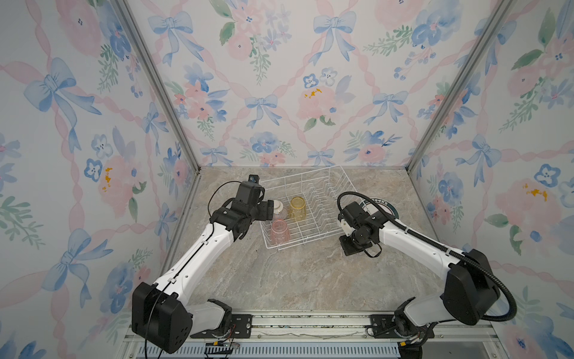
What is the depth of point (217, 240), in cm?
50.5
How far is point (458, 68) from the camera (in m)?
0.861
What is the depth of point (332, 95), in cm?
95.3
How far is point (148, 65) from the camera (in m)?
0.819
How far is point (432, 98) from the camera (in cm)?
96.5
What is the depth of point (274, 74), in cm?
89.6
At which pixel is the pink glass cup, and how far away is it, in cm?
(280, 234), 87.1 cm
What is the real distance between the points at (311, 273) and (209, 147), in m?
0.808
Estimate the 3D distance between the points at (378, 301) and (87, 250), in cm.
91.1
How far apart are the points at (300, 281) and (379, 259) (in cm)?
33.4
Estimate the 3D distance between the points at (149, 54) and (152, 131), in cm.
27.6
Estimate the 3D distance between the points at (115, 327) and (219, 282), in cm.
32.4
